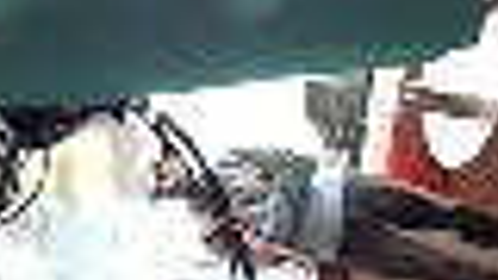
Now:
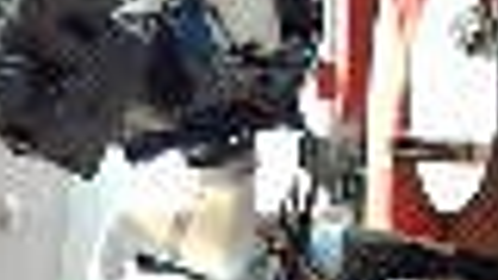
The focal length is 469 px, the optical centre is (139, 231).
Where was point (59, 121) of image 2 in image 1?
moved
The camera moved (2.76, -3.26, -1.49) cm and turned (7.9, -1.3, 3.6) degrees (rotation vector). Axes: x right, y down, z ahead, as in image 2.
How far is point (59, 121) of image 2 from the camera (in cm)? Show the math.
In image 1: it moved, so can't triangulate
Depth by eye ≈ 18.2 cm
